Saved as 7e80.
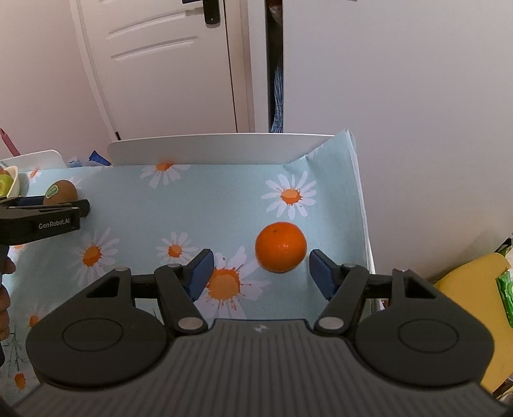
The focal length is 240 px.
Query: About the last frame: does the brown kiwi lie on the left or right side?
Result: left
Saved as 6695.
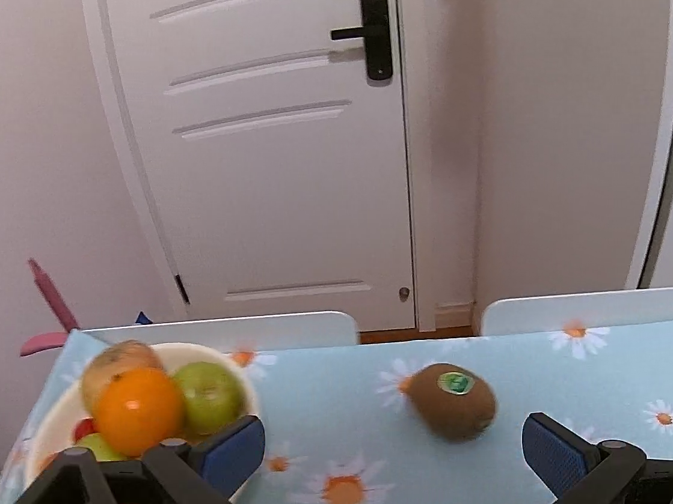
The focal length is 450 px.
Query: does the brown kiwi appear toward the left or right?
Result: right
